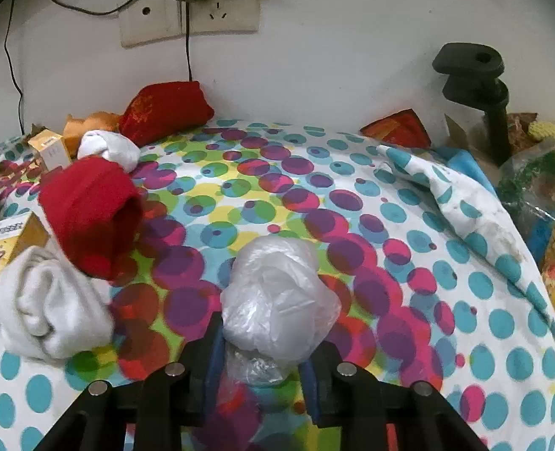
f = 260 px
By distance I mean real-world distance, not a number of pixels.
Query: Quick check: how far is the point at <306, 415> from the point at <67, 338>?
Result: about 111 mm
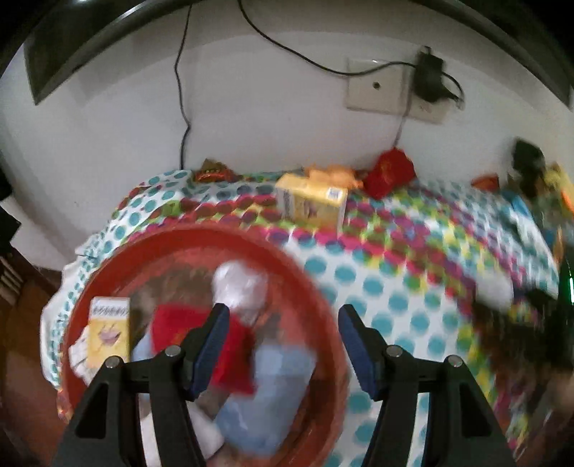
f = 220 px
Query: Quick check: how far is the point at <264, 299> from the point at <274, 324>?
Result: about 30 mm
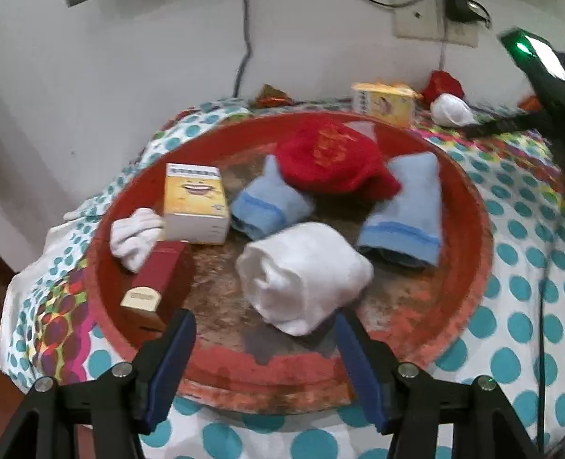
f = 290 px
Query: Quick check: how far is the point at <289, 406> from the point at <293, 323>?
Result: about 57 mm
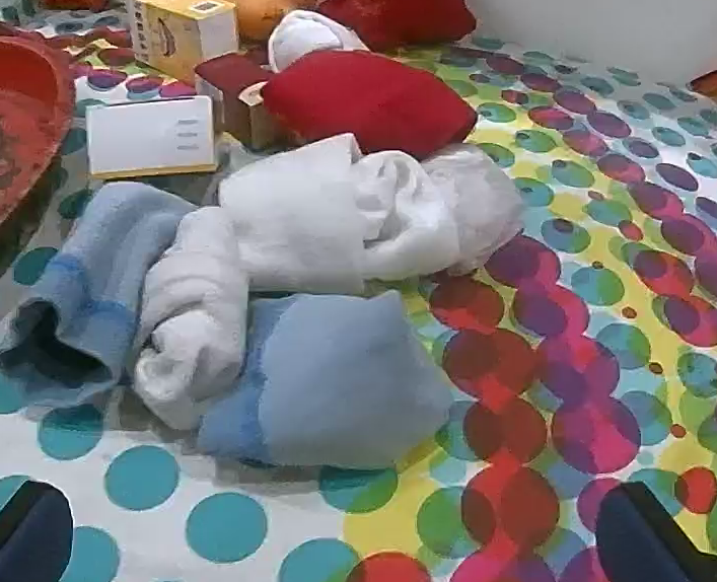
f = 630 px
Query: Quick check: how far is the point at <499, 341> from the point at <586, 440>?
Result: about 52 mm
